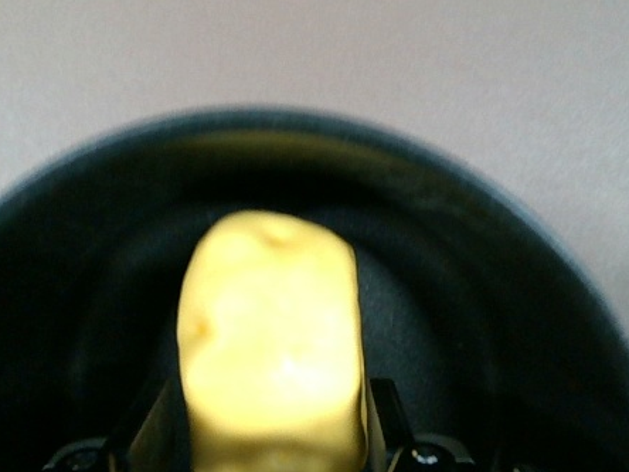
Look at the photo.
How far away is the small smooth yellow-orange potato from the hand's fingertips, in centimeters? Digits only.
4.2
